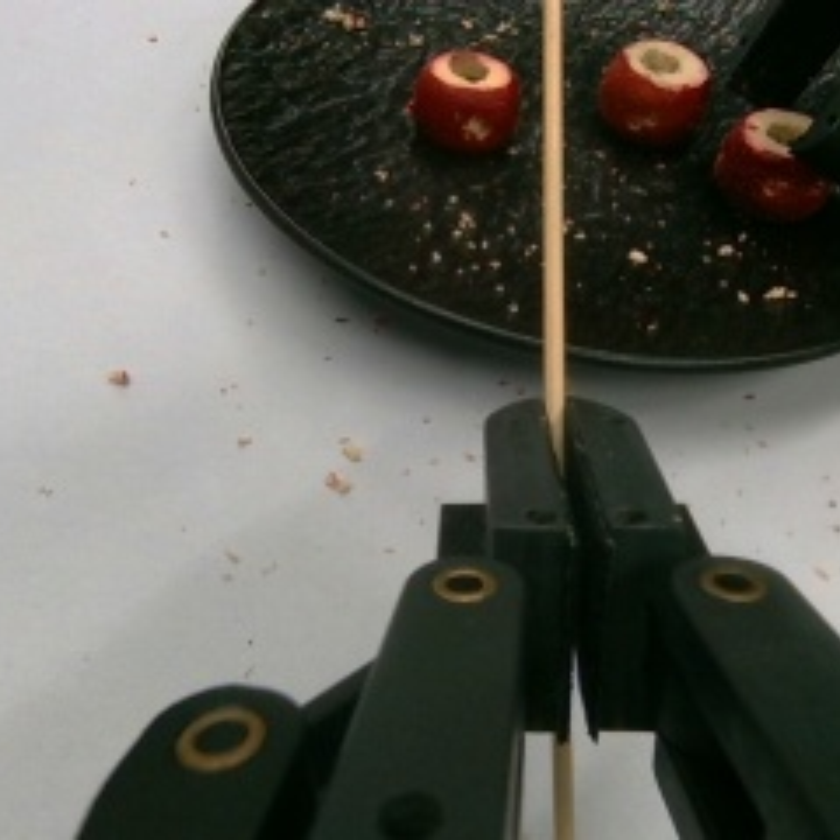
Looking at the cored red fruit seen at [467, 99], how wide is it?

1.1 in

What's the z-distance of the dark slate plate from the camera?

7.1 in

Find the distance between the dark slate plate seen at [705, 288] and the cored red fruit seen at [467, 99].

3.1 in

